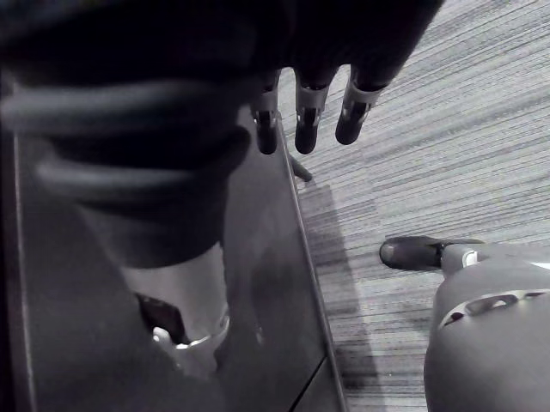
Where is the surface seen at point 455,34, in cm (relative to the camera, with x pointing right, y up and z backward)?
(42.0, 40.3, -56.9)

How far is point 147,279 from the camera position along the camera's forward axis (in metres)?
0.074

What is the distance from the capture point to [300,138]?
161 mm

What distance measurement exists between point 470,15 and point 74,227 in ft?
2.723

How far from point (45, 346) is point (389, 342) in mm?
602

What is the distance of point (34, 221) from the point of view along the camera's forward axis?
113 millimetres

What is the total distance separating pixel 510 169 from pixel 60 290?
2.248 ft

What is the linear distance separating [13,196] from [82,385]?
0.087 m

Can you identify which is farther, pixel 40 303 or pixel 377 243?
pixel 377 243

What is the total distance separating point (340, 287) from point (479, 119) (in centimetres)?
45.9

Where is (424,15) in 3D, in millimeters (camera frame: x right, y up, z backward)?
(37, 48, -61)

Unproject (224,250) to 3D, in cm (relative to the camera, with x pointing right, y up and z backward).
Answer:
(-3.9, -3.1, -23.0)

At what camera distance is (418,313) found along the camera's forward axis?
0.527 metres

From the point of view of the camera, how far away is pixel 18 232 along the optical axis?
107 mm

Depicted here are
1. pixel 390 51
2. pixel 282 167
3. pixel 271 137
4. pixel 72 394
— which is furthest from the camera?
pixel 282 167

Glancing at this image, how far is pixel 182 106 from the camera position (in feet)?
0.155

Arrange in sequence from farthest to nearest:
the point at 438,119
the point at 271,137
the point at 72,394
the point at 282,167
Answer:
the point at 438,119 > the point at 282,167 > the point at 271,137 > the point at 72,394

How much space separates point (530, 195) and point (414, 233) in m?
0.207

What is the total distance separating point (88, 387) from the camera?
0.111m

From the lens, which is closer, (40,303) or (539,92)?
(40,303)

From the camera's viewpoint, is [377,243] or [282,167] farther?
[377,243]

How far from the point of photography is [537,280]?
0.184 meters

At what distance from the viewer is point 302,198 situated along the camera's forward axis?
69.1 centimetres
